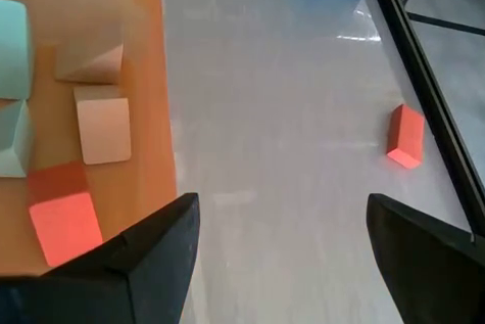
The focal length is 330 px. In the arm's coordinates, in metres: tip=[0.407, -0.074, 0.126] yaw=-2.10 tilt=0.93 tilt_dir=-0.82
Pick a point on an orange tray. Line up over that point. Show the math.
Orange tray: at (46, 126)
Where the gripper would land: (193, 276)
Offset right in the picture ≈ -0.105 m
Offset up in the picture ≈ 0.085 m
Picture right, in the arm's axes = (cos(yaw), sin(yaw)) = (cos(-2.10), sin(-2.10)) = (-0.505, -0.863)
Picture up, in the arm's axes = (-sin(yaw), cos(yaw)) = (0.863, -0.505)
Move = offset right × picture right + offset up × picture up = -0.105 × (-0.505, -0.863) + 0.085 × (0.863, -0.505) = (0.126, 0.048) m
Goal = tip + move = (0.407, -0.074) + (0.126, 0.048) = (0.533, -0.026) m
Distance to move = √(0.126² + 0.048²) = 0.135 m
Lined up before the move (within 0.02 m)? 0.135 ≥ 0.02, so no
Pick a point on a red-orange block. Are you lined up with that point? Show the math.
Red-orange block: at (404, 137)
Where the gripper would land: (193, 276)
Offset right in the picture ≈ 0.192 m
Offset up in the picture ≈ 0.138 m
Picture right, in the arm's axes = (cos(yaw), sin(yaw)) = (cos(-2.10), sin(-2.10)) = (-0.505, -0.863)
Picture up, in the arm's axes = (-sin(yaw), cos(yaw)) = (0.863, -0.505)
Move = offset right × picture right + offset up × picture up = 0.192 × (-0.505, -0.863) + 0.138 × (0.863, -0.505) = (0.022, -0.235) m
Goal = tip + move = (0.407, -0.074) + (0.022, -0.235) = (0.429, -0.309) m
Distance to move = √(0.022² + (-0.235)²) = 0.236 m
Lined up (within 0.02 m)? 0.236 ≥ 0.02, so no
